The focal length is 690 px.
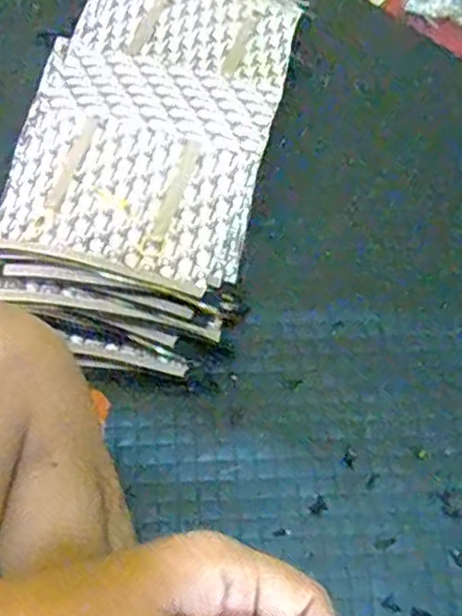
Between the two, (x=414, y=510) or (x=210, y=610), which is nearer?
(x=210, y=610)

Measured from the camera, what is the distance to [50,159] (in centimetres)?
70.4

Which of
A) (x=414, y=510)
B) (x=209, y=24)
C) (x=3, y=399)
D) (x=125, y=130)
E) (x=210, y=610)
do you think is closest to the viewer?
(x=210, y=610)

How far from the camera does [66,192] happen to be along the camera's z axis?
67.5cm

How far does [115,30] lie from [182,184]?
0.260m

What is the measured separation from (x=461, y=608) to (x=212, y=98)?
21.30 inches

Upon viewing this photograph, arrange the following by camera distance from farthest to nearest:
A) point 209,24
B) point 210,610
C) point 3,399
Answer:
point 209,24
point 3,399
point 210,610

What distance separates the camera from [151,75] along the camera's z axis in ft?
2.492

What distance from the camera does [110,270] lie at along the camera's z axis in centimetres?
63.4

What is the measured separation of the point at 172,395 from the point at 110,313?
95mm

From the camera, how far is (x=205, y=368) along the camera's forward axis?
2.148 feet

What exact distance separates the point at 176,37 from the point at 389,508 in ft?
1.870

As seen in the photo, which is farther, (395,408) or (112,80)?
(112,80)

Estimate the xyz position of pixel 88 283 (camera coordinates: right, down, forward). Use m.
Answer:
(-0.132, -0.022, 0.635)

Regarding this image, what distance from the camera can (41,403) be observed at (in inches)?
16.02

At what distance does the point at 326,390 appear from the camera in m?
0.674

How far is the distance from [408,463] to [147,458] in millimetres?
246

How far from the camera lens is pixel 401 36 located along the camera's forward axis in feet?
3.201

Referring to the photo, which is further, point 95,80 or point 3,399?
point 95,80

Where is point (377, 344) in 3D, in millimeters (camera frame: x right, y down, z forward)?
(147, 39, 714)

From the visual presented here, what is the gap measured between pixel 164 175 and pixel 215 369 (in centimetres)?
19.9

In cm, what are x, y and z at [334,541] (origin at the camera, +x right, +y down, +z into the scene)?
(9.0, 20.3, 59.3)

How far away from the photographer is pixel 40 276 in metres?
0.637
